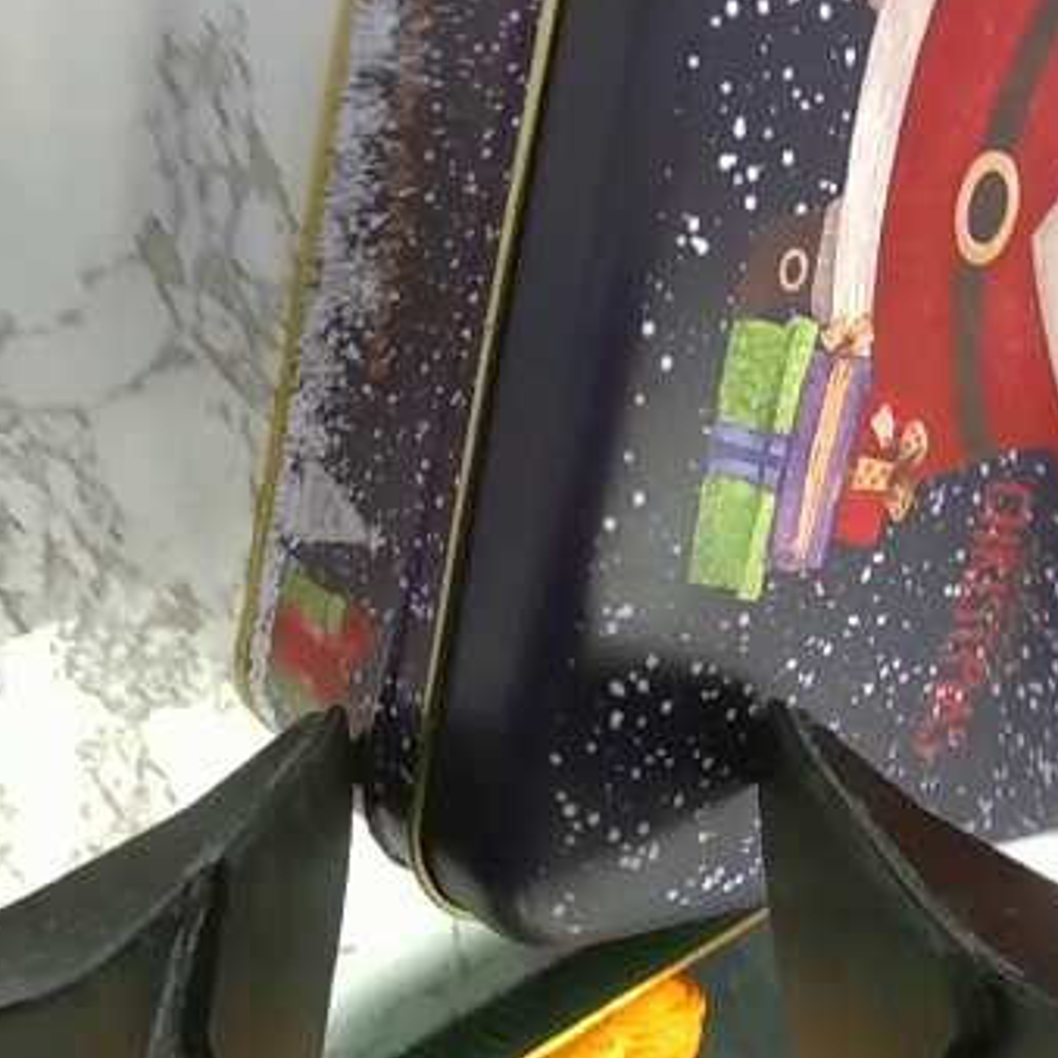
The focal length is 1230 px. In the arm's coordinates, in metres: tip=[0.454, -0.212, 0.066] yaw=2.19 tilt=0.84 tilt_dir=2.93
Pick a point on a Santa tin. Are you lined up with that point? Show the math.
Santa tin: at (940, 154)
Going straight down, the gripper lands at: (553, 741)
Offset right in the picture ≈ 0.046 m
Offset up in the picture ≈ 0.067 m
Picture right, in the arm's axes = (cos(yaw), sin(yaw)) = (cos(2.19), sin(2.19)) = (-0.580, 0.814)
Picture up, in the arm's axes = (-sin(yaw), cos(yaw)) = (-0.814, -0.580)
Move = offset right × picture right + offset up × picture up = 0.046 × (-0.580, 0.814) + 0.067 × (-0.814, -0.580) = (-0.081, -0.001) m
Goal = tip + move = (0.454, -0.212) + (-0.081, -0.001) = (0.373, -0.213) m
Length of the move = √((-0.081)² + (-0.001)²) = 0.081 m
Lined up (within 0.02 m)? 0.081 ≥ 0.02, so no
